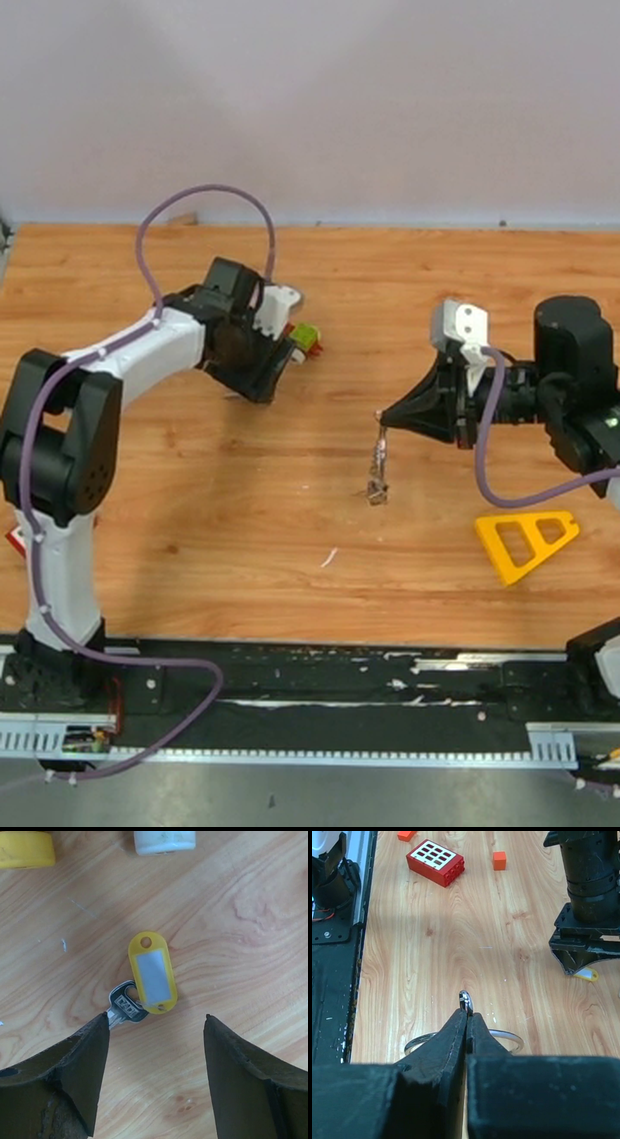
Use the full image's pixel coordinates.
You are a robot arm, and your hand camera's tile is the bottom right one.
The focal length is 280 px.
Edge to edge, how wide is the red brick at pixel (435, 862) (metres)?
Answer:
about 0.068 metres
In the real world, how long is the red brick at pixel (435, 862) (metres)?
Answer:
about 0.104 metres
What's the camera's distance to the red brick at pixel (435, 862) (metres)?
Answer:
about 0.531 metres
